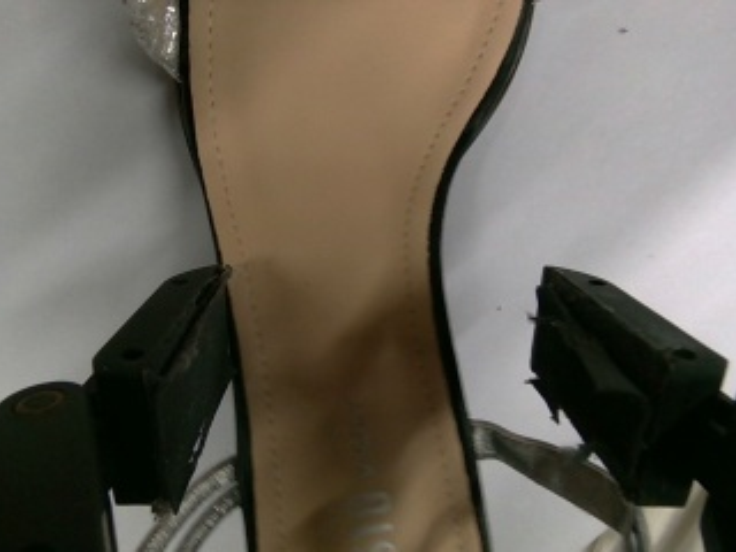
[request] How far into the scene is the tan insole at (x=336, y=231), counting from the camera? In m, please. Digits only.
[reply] 0.12
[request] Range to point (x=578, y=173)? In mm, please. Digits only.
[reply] 144
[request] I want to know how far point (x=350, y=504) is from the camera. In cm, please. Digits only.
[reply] 12
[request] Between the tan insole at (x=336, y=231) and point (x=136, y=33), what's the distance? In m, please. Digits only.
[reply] 0.07
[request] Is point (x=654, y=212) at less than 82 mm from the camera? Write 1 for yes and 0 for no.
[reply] 0
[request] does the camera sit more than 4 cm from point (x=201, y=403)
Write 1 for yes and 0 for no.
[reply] 1
